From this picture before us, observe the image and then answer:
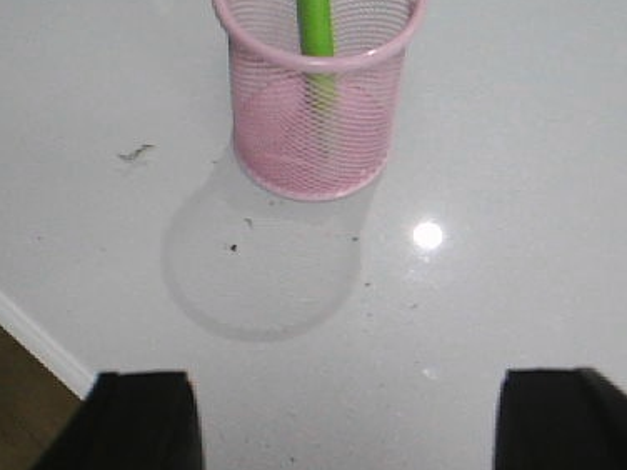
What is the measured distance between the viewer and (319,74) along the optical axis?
12.76 inches

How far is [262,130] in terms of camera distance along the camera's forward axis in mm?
370

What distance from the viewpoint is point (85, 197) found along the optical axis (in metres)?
0.403

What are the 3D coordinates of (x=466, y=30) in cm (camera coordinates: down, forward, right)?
(-11.8, 47.1, 8.8)

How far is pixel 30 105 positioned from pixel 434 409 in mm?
257

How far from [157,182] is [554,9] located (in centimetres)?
25.7

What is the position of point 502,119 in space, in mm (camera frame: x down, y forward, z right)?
(-62, 438, 102)

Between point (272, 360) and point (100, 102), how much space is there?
0.565 feet

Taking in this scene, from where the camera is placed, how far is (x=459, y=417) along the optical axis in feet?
1.152

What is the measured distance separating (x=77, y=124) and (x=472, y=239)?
0.689 ft

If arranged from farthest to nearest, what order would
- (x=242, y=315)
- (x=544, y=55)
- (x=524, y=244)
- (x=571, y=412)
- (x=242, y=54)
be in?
(x=544, y=55)
(x=524, y=244)
(x=242, y=315)
(x=242, y=54)
(x=571, y=412)

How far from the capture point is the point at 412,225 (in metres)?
0.400

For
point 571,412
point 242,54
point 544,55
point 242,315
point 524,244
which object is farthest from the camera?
point 544,55

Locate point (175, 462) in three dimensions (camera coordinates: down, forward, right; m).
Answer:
(0.028, 0.102, -0.017)

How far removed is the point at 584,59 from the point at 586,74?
12 mm

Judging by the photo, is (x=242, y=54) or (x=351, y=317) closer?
(x=242, y=54)

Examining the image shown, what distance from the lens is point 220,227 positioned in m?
0.396

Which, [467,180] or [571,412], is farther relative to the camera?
[467,180]

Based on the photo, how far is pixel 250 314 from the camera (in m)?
0.373

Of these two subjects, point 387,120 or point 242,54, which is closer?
point 242,54

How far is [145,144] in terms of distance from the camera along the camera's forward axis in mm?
421

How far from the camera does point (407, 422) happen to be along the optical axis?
0.349 meters

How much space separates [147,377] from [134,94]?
0.346 meters
